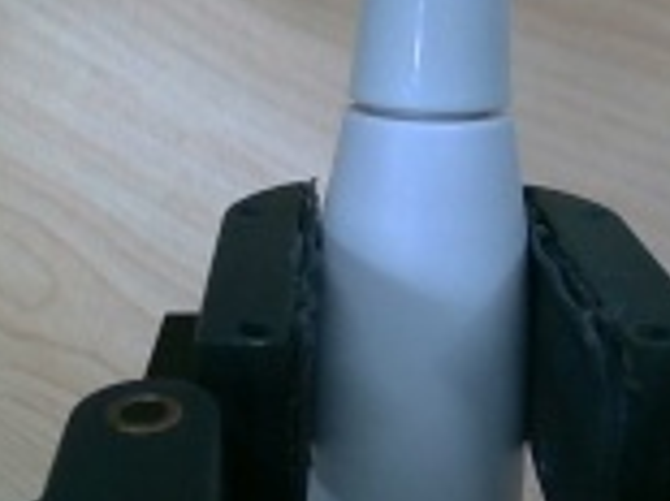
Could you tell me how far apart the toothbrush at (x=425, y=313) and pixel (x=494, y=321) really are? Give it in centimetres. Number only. 0.7
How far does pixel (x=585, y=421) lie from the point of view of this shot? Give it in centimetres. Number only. 8.0
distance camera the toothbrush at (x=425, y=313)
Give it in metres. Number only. 0.089
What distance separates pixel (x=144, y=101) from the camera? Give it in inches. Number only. 7.9
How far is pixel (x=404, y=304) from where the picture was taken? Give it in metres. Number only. 0.089
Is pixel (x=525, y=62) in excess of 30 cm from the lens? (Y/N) N
